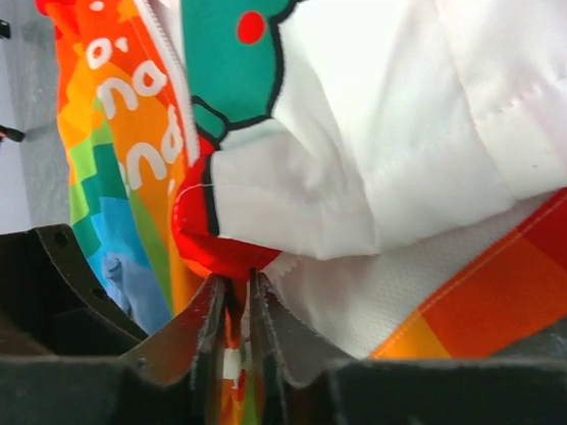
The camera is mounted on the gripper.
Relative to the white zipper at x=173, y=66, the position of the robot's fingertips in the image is lower.
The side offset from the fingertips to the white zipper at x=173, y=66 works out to 27 millimeters left.
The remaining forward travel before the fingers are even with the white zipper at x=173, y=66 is 87 millimeters.
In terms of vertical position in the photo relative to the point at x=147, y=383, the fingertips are further up.
